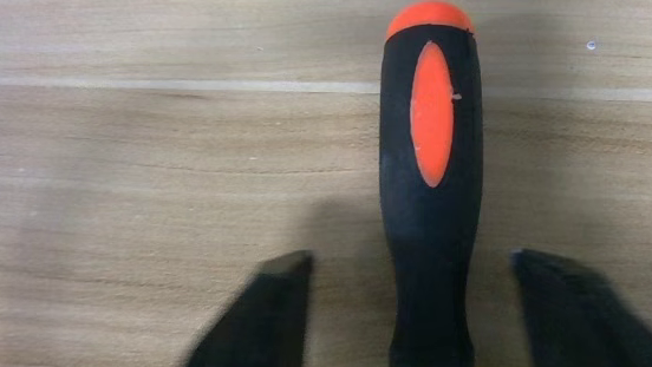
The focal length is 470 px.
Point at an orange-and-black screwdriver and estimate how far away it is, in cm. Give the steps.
Pixel: (431, 177)
Edges: (387, 241), (472, 242)
Size in pixels = sqrt((472 - 387)^2 + (242 - 241)^2) = 85 px
True size ≈ 1.9 cm
Depth = focal length * true size / size in pixels = 470 * 1.9 / 85 = 10.5 cm
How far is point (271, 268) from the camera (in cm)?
9.9
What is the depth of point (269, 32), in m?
0.147
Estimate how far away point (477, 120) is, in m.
0.109
